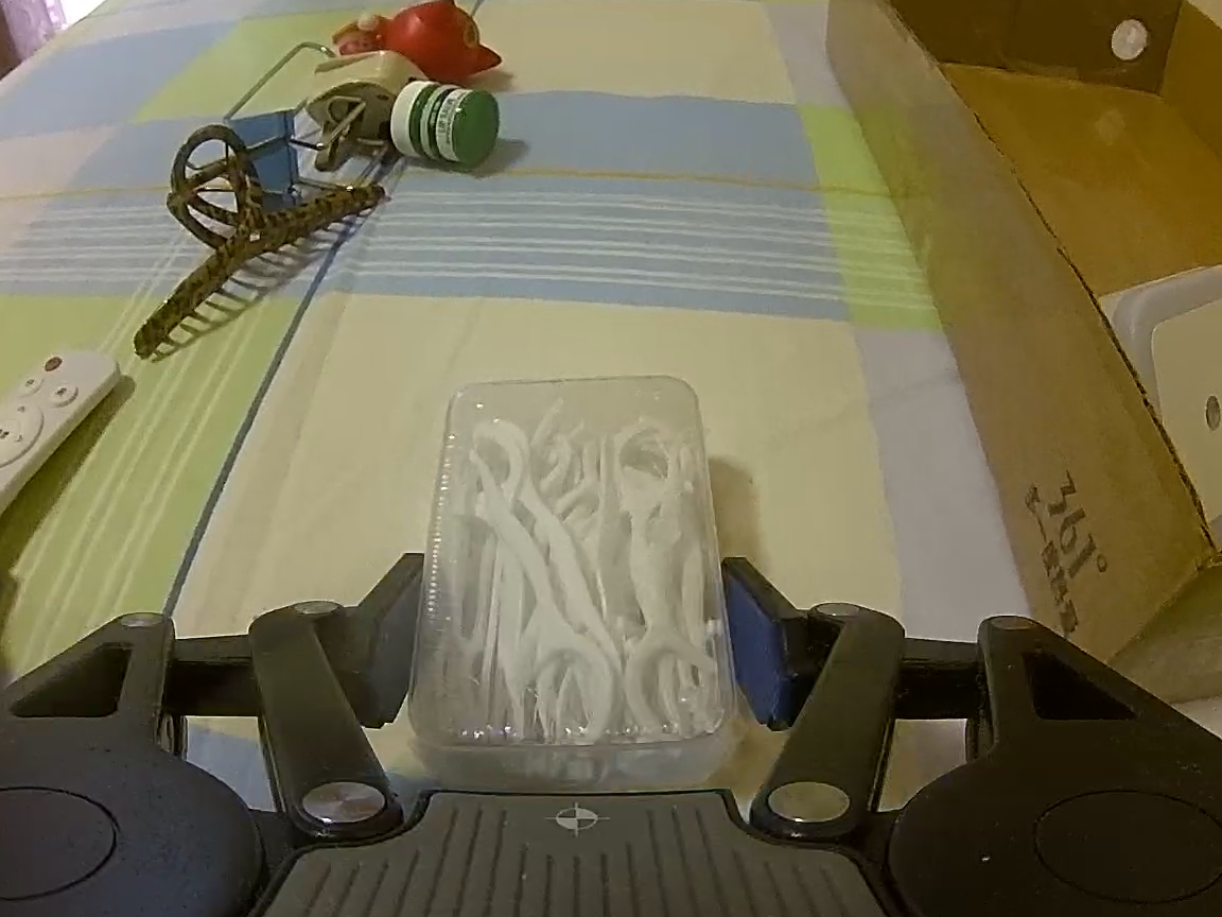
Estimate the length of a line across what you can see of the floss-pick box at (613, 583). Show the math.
Actual size ≈ 4.9 cm
Edges: (423, 583), (722, 583)
Size in pixels = 722 − 423 = 299 px
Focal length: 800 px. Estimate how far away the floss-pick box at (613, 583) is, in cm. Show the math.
Depth = focal length × actual size / size in pixels = 800 × 4.9 / 299 = 13.1 cm
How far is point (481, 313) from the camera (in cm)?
24.1
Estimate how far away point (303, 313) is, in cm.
24.7
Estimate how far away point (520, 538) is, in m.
0.134
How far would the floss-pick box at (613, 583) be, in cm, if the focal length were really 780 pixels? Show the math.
Depth = focal length × actual size / size in pixels = 780 × 4.9 / 299 = 12.8 cm
